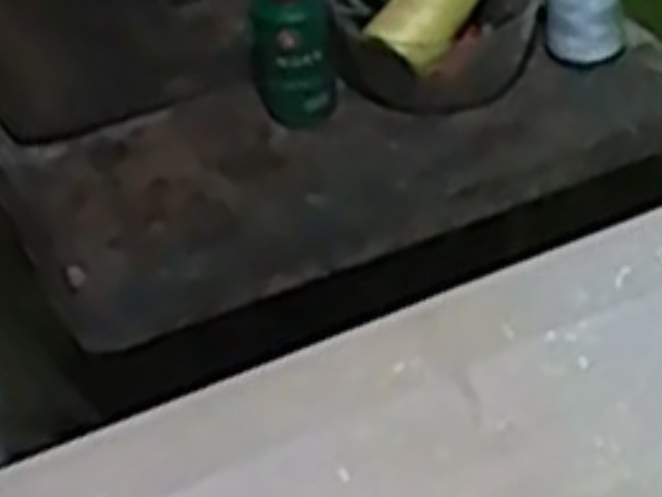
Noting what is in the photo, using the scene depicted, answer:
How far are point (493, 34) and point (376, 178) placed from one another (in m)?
0.128

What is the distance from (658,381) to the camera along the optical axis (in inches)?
31.22

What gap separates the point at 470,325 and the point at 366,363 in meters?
0.055

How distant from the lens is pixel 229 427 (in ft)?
2.657

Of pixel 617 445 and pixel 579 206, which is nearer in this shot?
pixel 617 445

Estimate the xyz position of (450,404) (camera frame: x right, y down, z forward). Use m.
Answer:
(0.056, 0.073, 0.803)

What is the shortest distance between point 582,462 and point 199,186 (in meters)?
0.298

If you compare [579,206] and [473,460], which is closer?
[473,460]

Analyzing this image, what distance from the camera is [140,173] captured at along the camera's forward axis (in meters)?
0.992

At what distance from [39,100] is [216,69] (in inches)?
4.20

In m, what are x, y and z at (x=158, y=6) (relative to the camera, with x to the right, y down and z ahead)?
(-0.110, -0.156, 1.119)

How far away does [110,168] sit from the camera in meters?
1.008

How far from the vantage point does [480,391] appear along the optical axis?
31.82 inches

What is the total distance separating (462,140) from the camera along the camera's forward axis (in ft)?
3.275

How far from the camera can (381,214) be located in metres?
0.956

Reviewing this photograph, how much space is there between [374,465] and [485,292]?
0.119 m

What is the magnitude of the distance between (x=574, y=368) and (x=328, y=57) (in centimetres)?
28.1

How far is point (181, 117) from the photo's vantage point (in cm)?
104.5

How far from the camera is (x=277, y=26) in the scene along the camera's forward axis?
96.8 centimetres

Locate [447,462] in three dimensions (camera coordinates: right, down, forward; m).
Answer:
(0.053, 0.098, 0.781)
